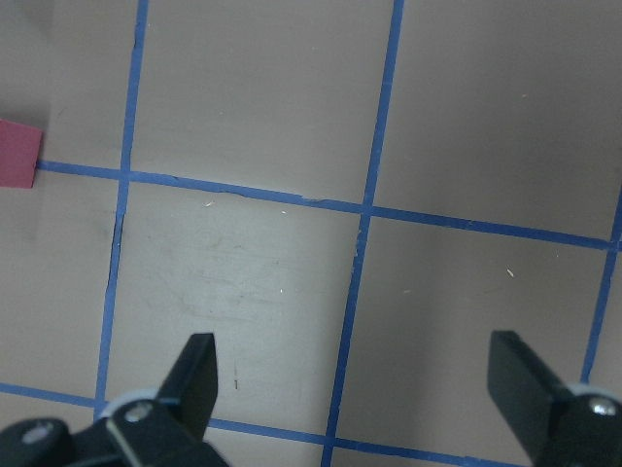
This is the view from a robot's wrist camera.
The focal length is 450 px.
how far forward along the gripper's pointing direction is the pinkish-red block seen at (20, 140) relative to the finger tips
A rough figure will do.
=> 27 centimeters
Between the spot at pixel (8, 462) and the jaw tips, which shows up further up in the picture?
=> The jaw tips
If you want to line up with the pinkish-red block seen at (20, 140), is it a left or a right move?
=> Left
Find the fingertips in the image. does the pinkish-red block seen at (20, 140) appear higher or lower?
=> Higher
